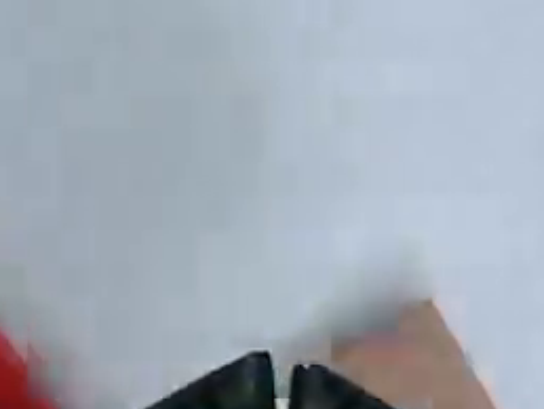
camera-to-tan triangle at pixel 435,376 distance (m) ... 0.18
the spot at 342,34 depth (from camera) (m) ... 0.18
the spot at 176,207 distance to camera (m) ... 0.18
the spot at 386,268 distance to camera (m) ... 0.18
the tan triangle at pixel 435,376 ↔ the spot at 123,74 distance (m) ... 0.08
sensor-to-spot at 395,353 distance (m) ... 0.18
closer to camera (the spot at 249,386 vs the spot at 123,74) ... spot at 249,386
the spot at 123,110 z-depth (m) ... 0.18
